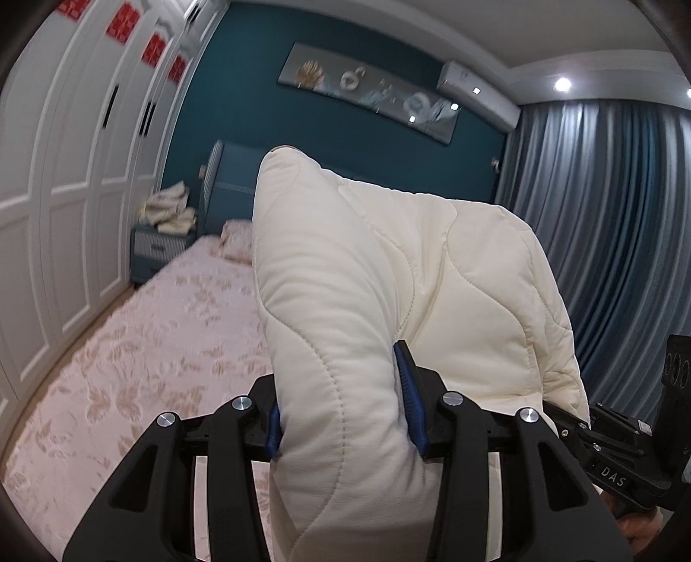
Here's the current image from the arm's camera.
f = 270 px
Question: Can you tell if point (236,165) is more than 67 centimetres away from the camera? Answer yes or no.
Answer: yes

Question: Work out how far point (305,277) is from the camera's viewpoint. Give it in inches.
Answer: roughly 3.8 inches

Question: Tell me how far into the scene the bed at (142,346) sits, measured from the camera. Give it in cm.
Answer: roughly 50.3 centimetres

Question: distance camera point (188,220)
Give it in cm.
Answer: roughly 145.1 centimetres

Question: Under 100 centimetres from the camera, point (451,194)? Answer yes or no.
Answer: no

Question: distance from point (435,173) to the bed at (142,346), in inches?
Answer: roughly 85.0 inches

